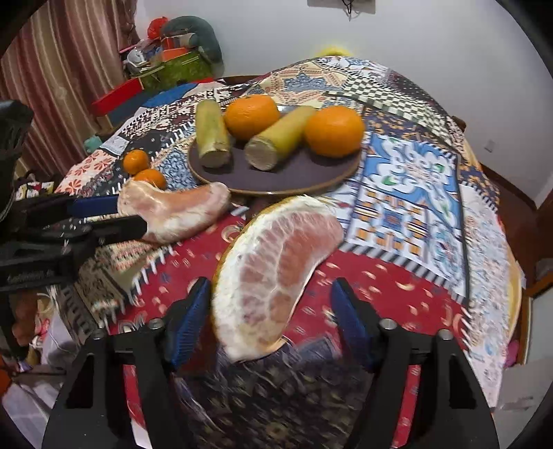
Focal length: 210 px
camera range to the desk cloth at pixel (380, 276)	4.9 inches
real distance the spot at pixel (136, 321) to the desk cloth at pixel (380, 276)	6.5 inches
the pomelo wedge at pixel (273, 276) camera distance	4.5 inches
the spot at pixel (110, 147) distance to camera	12.9 inches
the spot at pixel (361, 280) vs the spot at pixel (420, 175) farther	the spot at pixel (420, 175)
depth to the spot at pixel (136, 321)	4.5 inches
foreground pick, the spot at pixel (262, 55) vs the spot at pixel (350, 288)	the spot at pixel (350, 288)
